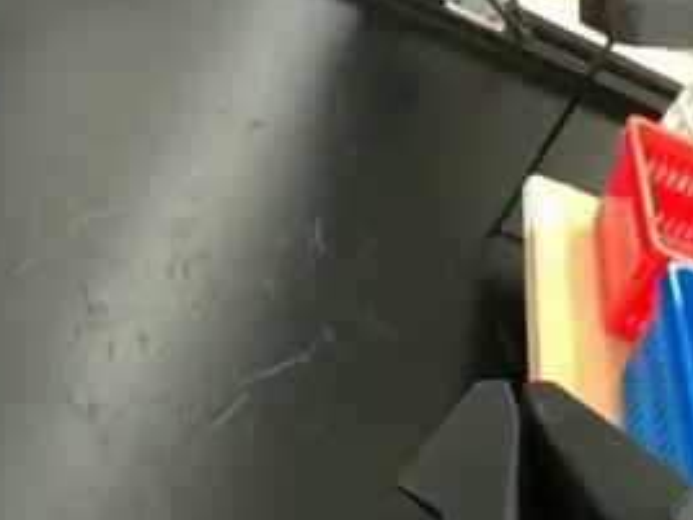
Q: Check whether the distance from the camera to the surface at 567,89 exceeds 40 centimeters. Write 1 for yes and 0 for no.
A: 1
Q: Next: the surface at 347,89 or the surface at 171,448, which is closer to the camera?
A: the surface at 171,448
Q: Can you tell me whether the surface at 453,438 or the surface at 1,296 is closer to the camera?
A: the surface at 453,438
